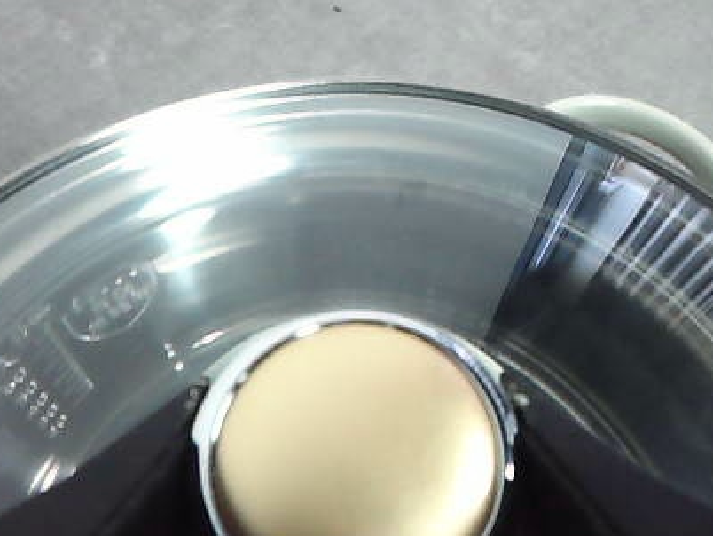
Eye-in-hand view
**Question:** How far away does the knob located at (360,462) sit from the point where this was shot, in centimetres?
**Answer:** About 9.5 centimetres.

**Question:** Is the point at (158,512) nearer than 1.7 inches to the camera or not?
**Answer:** no

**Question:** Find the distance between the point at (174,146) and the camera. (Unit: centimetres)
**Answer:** It's about 18.3 centimetres away.

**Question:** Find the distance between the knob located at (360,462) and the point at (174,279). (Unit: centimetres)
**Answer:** Approximately 10.4 centimetres.

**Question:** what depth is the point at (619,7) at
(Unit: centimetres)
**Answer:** 42.5 centimetres from the camera.

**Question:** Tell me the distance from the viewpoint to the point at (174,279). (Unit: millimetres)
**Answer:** Roughly 187 millimetres.

